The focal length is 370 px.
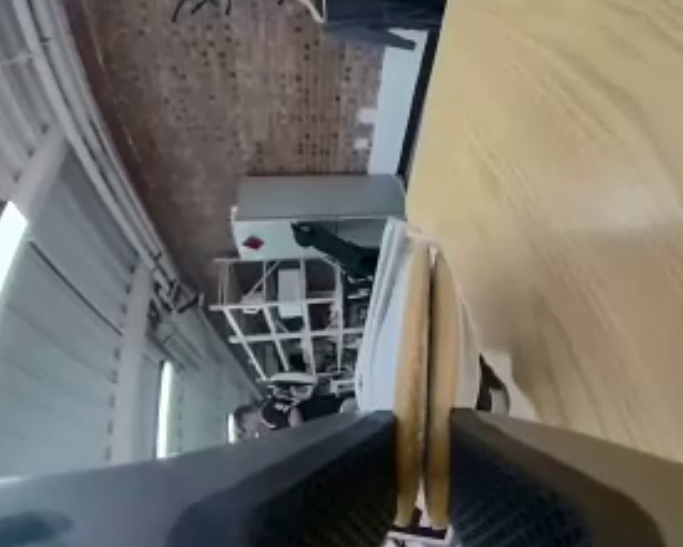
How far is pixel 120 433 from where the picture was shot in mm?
3280

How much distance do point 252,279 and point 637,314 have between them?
182.83 inches

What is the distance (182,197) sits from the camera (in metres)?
3.531

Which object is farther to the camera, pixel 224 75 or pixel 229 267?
pixel 229 267

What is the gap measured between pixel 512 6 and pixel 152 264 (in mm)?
4096

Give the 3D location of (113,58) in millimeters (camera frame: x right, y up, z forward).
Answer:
(-1675, 1433, 2291)

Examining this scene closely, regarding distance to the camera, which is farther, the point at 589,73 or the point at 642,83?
the point at 589,73

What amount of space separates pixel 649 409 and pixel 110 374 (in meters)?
4.177

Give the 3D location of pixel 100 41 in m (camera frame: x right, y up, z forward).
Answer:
(-1.723, 1.500, 2.164)

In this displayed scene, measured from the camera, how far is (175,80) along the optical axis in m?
2.494

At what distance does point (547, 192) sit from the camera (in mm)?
217

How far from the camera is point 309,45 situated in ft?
7.618

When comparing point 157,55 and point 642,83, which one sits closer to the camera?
point 642,83

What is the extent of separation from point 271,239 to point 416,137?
1.504 m

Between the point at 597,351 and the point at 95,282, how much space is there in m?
3.958

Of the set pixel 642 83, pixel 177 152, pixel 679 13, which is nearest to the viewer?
pixel 679 13

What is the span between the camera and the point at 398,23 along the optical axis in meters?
1.908

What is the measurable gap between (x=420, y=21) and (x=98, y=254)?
3.387 m

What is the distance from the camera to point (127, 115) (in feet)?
8.898

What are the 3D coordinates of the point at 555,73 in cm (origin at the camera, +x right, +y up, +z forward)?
(13.1, 12.6, 18.9)

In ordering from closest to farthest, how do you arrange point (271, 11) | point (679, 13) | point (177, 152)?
point (679, 13)
point (271, 11)
point (177, 152)

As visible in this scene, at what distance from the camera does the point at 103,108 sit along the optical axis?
8.598ft

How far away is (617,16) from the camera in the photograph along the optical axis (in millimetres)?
130
